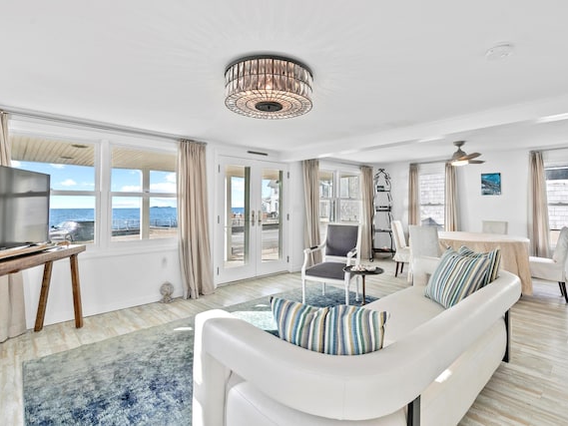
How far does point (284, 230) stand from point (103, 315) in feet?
10.4

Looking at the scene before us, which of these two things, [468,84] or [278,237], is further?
[278,237]

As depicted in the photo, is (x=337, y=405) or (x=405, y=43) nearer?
(x=337, y=405)

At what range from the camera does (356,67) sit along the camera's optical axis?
2204mm

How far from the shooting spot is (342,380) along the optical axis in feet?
3.00

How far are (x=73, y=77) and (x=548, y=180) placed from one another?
7026mm

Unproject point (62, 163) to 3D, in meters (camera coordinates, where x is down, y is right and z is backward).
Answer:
(-0.57, -2.54, -3.54)

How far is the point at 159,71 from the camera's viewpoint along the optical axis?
225 cm

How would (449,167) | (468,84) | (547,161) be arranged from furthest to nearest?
(449,167) > (547,161) > (468,84)

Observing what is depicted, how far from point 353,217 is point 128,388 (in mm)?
5924

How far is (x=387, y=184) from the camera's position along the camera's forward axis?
7.58m

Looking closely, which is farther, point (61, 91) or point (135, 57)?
point (61, 91)

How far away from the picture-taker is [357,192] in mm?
7338

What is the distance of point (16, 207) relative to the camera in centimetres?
274

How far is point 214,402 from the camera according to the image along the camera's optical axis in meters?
1.35

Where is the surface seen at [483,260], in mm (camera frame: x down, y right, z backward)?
(351, 1465, -2250)

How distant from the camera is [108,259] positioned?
3791mm

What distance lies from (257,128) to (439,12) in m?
2.59

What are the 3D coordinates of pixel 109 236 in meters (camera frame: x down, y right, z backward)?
(0.30, -2.16, -3.82)

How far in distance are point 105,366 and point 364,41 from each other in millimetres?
2980

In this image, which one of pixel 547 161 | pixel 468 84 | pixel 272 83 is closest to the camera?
pixel 272 83

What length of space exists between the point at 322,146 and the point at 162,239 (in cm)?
279

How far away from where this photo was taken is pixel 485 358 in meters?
1.88
